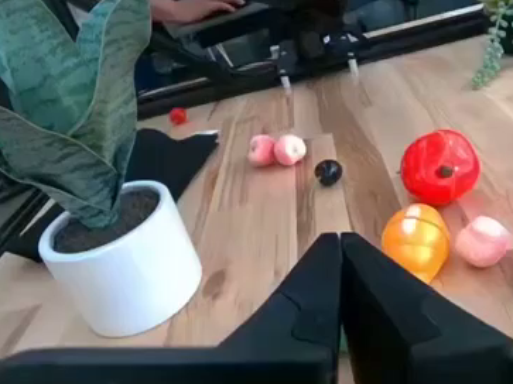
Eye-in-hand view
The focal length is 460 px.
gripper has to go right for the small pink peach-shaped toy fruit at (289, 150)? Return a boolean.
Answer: false
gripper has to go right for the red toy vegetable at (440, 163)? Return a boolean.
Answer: true
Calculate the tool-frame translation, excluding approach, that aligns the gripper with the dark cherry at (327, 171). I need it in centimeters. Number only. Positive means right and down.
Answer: 1.4, 9.4
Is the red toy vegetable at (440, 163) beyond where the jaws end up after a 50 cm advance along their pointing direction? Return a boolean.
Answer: false
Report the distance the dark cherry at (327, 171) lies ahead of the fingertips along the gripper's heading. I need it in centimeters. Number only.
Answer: 30.7
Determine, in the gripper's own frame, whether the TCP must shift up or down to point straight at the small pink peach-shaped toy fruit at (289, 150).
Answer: down
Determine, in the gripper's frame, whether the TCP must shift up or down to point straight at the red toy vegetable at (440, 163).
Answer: down
